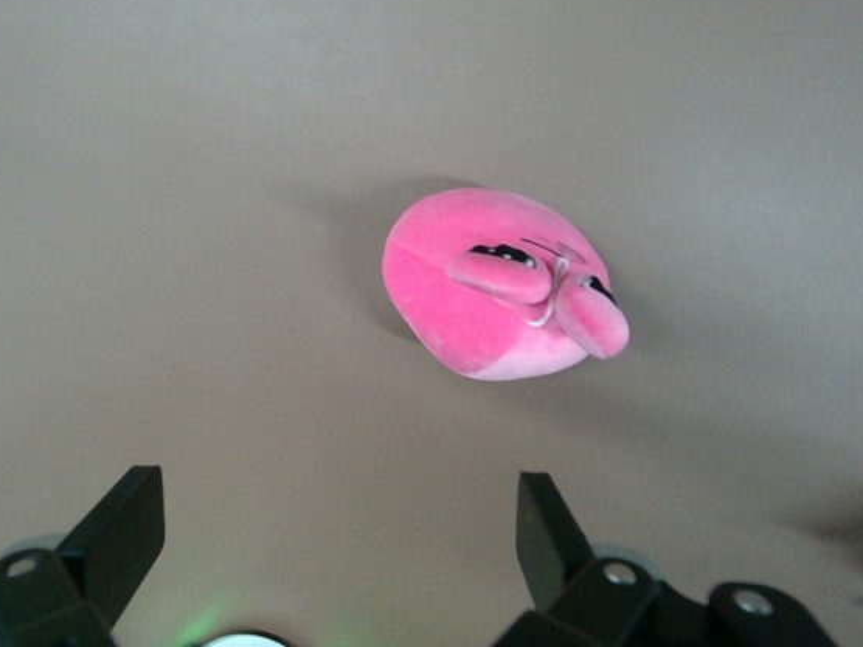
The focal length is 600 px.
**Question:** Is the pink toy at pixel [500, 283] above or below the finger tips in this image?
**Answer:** above

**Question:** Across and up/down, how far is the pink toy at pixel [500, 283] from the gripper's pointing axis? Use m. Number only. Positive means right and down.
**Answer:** [+0.083, -0.044]

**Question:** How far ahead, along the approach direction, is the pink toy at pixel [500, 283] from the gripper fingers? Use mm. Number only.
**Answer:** 200

